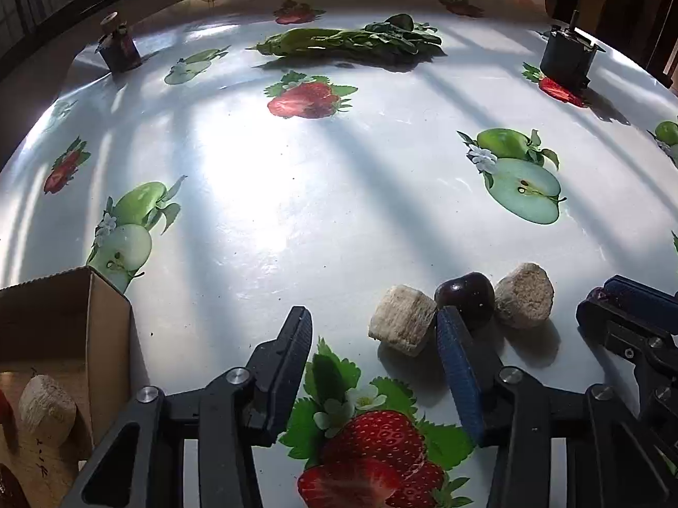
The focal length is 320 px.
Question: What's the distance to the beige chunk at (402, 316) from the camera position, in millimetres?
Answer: Roughly 118 millimetres from the viewpoint.

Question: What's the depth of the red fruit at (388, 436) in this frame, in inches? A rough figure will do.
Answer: About 4 inches.

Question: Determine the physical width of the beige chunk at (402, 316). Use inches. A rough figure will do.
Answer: 1 inch, roughly.

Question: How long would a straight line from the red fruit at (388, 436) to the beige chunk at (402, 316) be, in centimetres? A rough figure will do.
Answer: About 5 centimetres apart.

